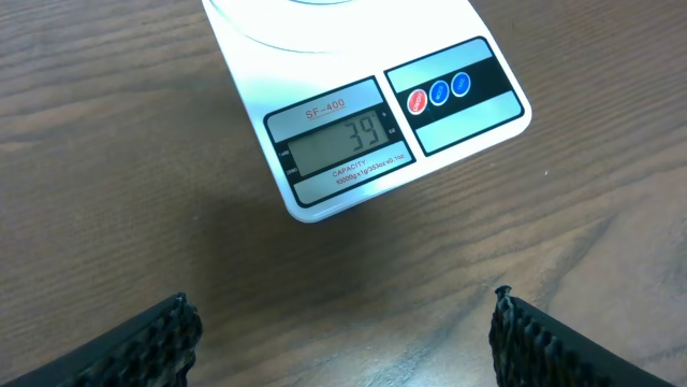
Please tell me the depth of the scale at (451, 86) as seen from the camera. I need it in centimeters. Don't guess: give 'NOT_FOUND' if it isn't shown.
20.1
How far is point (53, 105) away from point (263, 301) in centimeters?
17.7
